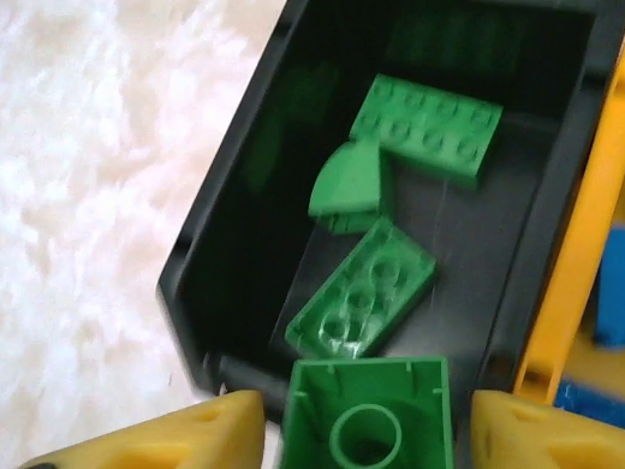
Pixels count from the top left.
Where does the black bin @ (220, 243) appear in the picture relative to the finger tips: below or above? above
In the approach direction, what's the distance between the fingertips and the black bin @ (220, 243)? ~3.4 in
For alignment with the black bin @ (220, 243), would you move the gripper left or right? left
